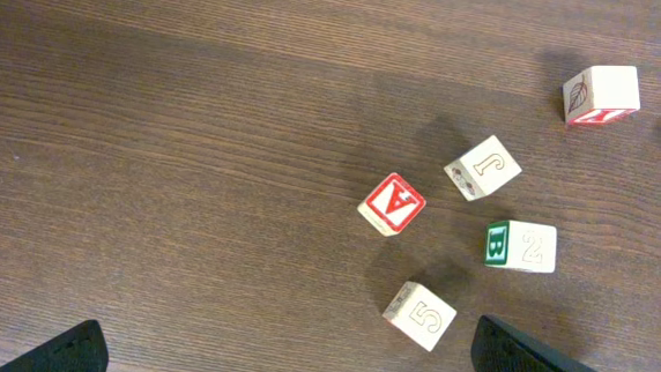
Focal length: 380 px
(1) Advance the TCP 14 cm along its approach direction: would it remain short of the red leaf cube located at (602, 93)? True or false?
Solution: true
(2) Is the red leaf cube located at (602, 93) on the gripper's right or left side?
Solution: right
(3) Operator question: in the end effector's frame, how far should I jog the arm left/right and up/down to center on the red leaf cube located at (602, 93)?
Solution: 21.3 cm right, 3.1 cm up
